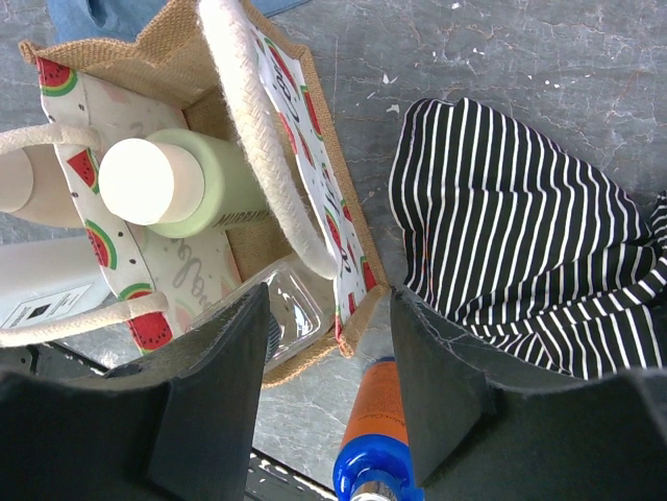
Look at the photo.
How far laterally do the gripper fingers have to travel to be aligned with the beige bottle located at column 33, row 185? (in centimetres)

left: 18.9

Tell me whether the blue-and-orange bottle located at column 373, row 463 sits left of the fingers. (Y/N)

N.

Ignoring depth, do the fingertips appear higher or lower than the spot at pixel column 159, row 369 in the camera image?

Higher.

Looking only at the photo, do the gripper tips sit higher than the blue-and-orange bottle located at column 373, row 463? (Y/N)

Y.

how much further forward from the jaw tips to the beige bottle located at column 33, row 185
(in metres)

0.115

